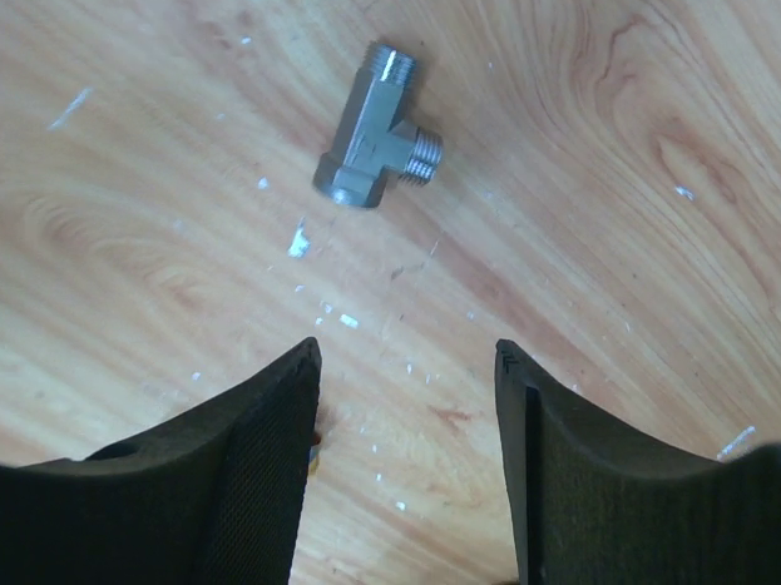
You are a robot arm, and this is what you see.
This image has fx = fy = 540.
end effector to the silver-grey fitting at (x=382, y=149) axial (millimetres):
72
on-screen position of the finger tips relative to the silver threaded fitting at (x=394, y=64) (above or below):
below
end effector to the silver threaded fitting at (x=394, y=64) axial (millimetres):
85
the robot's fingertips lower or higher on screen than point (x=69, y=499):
higher
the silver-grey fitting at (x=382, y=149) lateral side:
left
